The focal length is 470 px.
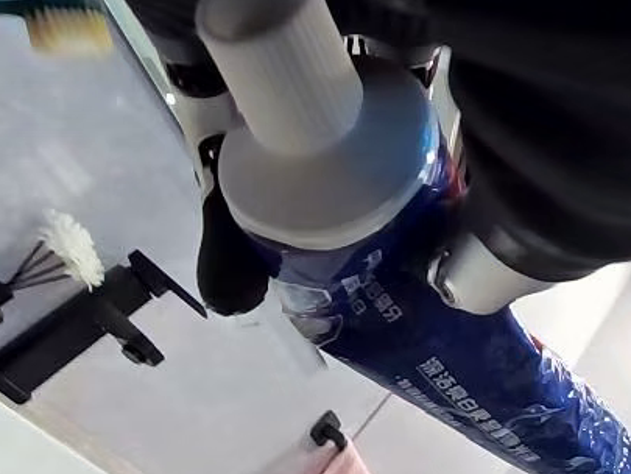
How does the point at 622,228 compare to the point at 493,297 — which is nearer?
the point at 622,228

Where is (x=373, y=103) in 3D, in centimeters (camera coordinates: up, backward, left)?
(2.5, -8.9, -1.1)

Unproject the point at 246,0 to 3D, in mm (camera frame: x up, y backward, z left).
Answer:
(36, -74, 10)

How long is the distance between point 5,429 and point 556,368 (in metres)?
0.449

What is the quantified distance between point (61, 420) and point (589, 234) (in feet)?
1.883

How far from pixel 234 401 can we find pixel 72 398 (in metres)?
0.225

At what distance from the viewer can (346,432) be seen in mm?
882

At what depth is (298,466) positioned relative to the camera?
86.0 cm

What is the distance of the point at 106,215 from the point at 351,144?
49.6cm

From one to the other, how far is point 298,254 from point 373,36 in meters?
0.046

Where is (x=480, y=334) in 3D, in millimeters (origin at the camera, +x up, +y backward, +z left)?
(-23, -105, -38)

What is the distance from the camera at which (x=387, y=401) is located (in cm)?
90.4

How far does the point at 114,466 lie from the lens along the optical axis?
542 mm

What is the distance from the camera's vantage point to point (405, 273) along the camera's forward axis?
0.333 ft

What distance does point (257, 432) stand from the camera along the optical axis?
76.9 cm

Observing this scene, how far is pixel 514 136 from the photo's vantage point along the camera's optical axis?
59 mm

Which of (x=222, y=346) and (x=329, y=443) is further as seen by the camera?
(x=329, y=443)

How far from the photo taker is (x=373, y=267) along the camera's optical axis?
0.100 m

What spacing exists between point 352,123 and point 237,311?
2.22 inches

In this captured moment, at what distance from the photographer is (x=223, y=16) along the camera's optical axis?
75mm

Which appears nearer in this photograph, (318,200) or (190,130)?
(318,200)

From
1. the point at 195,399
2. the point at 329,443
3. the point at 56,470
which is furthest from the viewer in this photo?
the point at 329,443

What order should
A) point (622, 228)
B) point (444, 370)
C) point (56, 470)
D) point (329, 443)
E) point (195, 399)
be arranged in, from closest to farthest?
point (622, 228) < point (444, 370) < point (56, 470) < point (195, 399) < point (329, 443)
